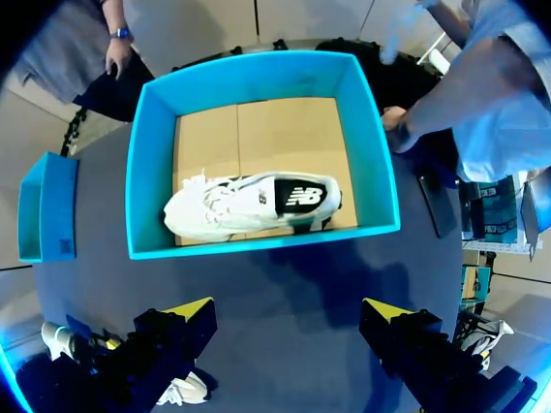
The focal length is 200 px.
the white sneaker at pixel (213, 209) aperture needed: 7.7 centimetres.
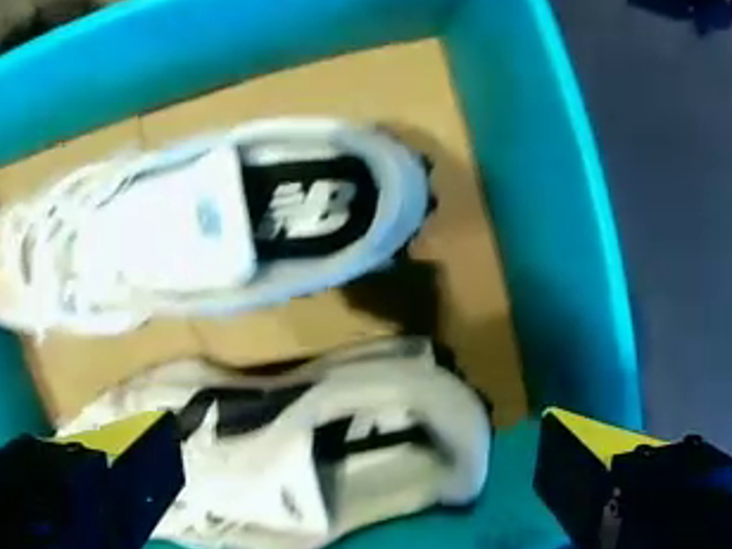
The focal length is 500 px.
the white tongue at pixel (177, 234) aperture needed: 5.6 centimetres.
